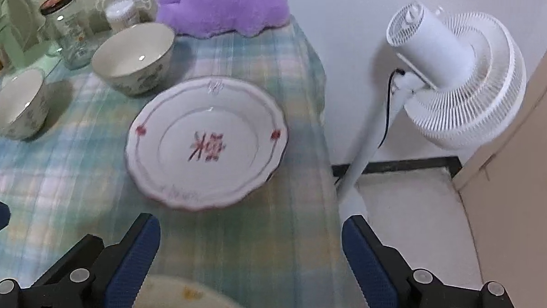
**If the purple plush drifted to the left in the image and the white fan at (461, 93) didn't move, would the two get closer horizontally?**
no

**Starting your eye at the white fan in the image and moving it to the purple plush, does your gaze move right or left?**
left

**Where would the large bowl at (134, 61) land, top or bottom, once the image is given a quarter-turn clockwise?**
top

